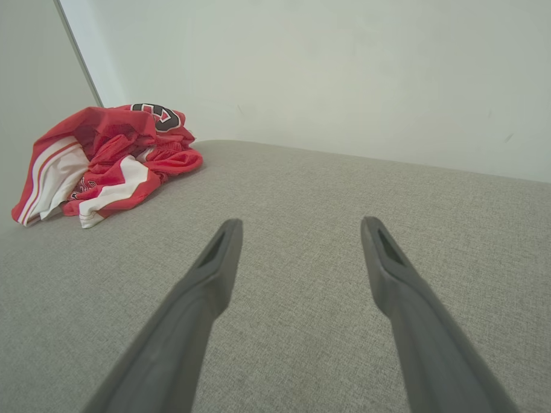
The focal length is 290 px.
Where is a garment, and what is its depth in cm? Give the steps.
Pixel: (109, 154)
Opposite edges: (20, 198), (183, 123)
Span in the image = sqrt((183 - 20)^2 + (198 - 123)^2) = 179 px
Actual span ≈ 25.1 cm
Depth = focal length * actual span / span in the image = 290 * 25.1 / 179 = 40.7 cm
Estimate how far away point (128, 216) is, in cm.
35.9
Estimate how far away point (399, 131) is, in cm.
56.0
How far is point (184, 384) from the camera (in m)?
0.063
